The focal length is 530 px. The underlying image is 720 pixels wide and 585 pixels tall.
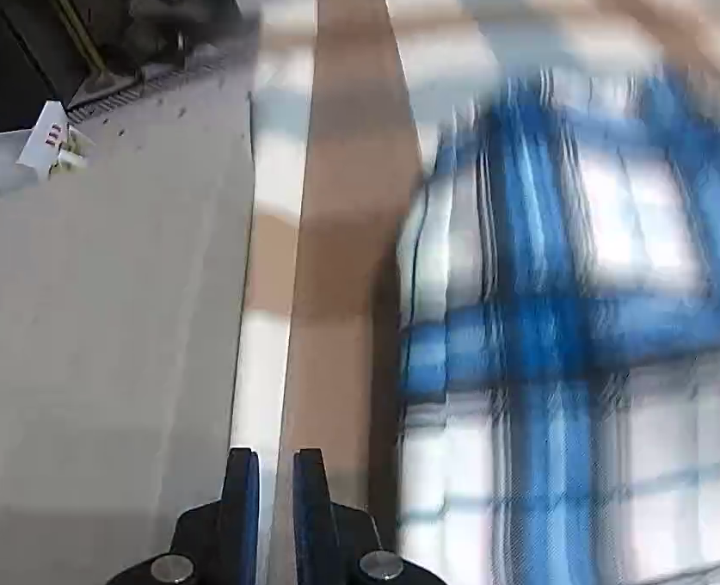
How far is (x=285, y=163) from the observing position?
0.297 m

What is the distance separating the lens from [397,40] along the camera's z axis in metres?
0.388

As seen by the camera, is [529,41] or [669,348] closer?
[669,348]

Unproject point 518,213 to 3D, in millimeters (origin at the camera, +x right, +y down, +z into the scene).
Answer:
(57, -29, 186)

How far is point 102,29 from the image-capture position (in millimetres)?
1424

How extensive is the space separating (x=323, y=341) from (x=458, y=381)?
7.3 centimetres

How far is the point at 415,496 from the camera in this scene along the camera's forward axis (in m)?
0.140

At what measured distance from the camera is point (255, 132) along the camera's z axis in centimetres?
32.2

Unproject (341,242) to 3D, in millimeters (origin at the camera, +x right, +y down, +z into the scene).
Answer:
(-9, -24, 252)

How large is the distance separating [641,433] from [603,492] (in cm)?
2.1

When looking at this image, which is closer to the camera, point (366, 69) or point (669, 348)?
point (669, 348)

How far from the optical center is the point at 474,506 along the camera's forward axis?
138 mm

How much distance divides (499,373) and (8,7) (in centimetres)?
168.2

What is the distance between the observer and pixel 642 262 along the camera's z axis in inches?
6.55

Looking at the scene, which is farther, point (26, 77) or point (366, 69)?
point (26, 77)

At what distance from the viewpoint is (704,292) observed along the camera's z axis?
0.157 meters

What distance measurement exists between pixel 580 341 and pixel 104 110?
1644 millimetres
